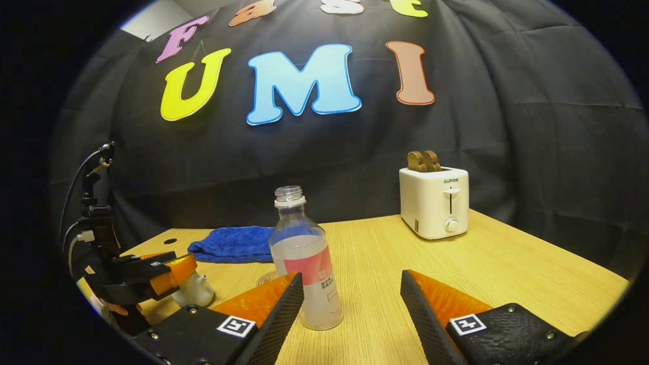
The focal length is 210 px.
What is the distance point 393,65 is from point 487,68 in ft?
1.344

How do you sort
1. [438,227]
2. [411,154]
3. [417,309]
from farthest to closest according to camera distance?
[411,154], [438,227], [417,309]

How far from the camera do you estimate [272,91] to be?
61.2 cm

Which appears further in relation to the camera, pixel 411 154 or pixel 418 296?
pixel 411 154

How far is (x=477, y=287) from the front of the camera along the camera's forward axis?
19.0 cm

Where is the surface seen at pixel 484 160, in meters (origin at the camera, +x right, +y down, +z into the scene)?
(0.543, -0.094, 0.542)

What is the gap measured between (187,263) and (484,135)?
881 mm

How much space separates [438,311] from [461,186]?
1.142ft

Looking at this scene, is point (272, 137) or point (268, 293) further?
point (272, 137)

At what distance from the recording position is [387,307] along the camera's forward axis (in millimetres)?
212

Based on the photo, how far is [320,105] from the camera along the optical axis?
1.993 ft

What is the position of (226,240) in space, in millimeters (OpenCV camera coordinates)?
(-258, 166, 468)

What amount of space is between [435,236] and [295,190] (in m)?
0.337

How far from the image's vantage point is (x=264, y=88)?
61.3cm

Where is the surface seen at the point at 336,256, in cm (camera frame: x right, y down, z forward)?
(2.1, 17.5, 40.4)

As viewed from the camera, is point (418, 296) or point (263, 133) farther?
point (263, 133)

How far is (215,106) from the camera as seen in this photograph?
0.633 meters

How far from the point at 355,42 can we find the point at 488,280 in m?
0.848

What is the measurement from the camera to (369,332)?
0.560 feet

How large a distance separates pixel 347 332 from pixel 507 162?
2.563 ft

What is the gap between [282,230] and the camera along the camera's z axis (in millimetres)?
179

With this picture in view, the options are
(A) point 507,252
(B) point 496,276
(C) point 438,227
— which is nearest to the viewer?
(B) point 496,276

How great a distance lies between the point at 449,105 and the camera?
0.552m
